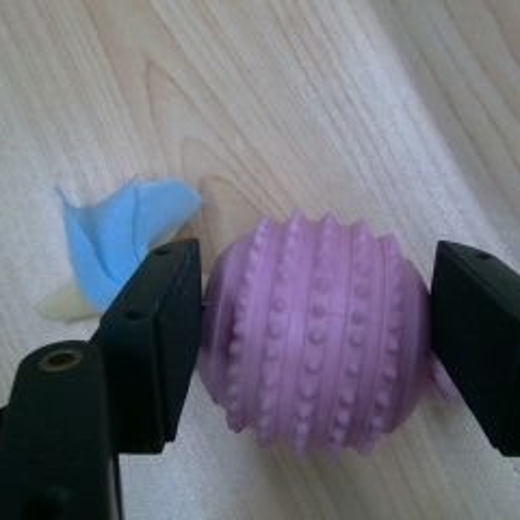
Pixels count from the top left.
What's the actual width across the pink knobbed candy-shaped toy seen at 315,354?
That'd be about 4.6 cm.
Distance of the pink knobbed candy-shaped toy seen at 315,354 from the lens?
It's roughly 8.6 cm from the lens.
